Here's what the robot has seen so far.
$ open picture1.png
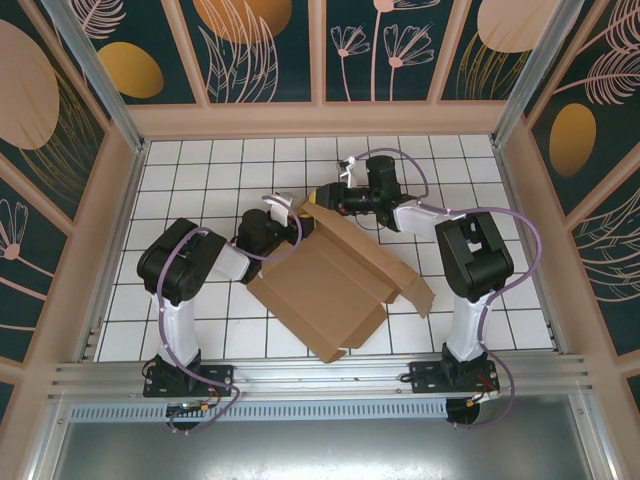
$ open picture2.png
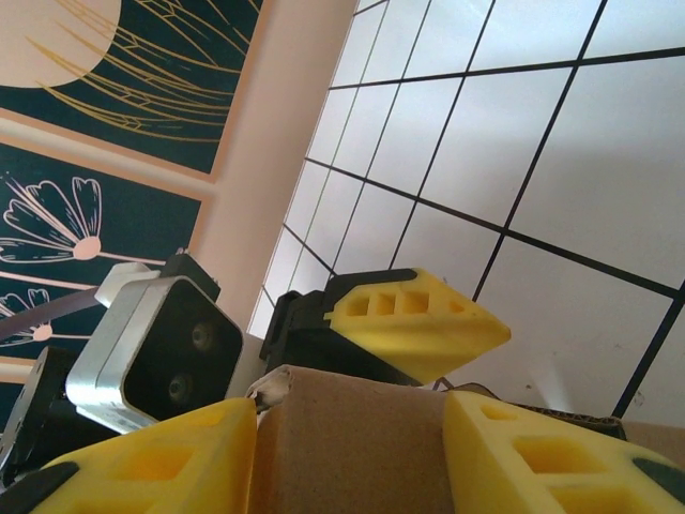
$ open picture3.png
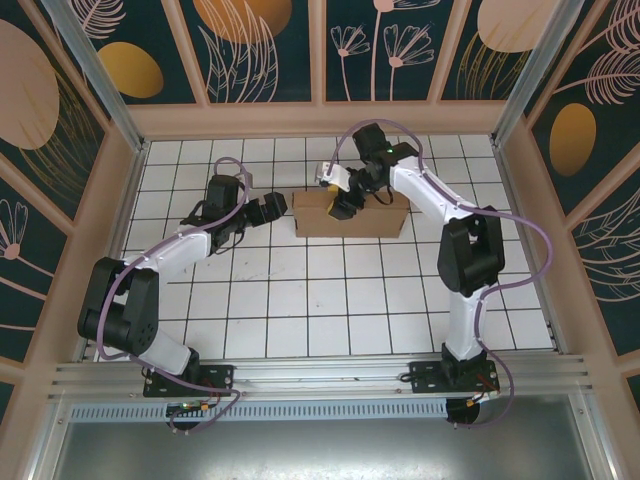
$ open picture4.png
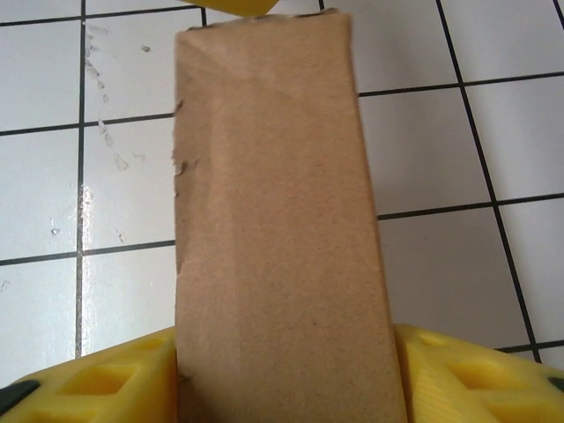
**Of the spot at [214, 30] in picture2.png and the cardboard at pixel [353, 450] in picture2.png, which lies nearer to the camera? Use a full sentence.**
Looking at the spot at [214, 30] in picture2.png and the cardboard at pixel [353, 450] in picture2.png, what sits nearer the lens is the cardboard at pixel [353, 450] in picture2.png.

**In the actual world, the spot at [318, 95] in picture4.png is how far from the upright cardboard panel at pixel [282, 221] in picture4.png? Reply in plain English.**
Straight-line distance, the spot at [318, 95] in picture4.png to the upright cardboard panel at pixel [282, 221] in picture4.png: 1.3 inches.

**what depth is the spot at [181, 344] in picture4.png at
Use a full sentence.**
Looking through the camera, the spot at [181, 344] in picture4.png is about 2.9 inches away.

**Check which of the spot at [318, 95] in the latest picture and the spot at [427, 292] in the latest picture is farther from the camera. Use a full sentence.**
Of the spot at [318, 95] in the latest picture and the spot at [427, 292] in the latest picture, the camera is farther from the spot at [427, 292] in the latest picture.

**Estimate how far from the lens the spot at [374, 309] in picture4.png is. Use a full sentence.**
Judging by eye, the spot at [374, 309] in picture4.png is 2.9 inches from the camera.

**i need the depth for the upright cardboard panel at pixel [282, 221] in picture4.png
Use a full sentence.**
The z-distance from the camera to the upright cardboard panel at pixel [282, 221] in picture4.png is 3.1 inches.

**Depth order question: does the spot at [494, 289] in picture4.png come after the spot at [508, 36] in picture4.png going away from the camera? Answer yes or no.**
No.

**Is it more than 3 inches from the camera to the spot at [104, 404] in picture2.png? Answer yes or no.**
Yes.

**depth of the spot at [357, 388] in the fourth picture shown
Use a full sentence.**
The spot at [357, 388] in the fourth picture shown is at a depth of 2.7 inches.

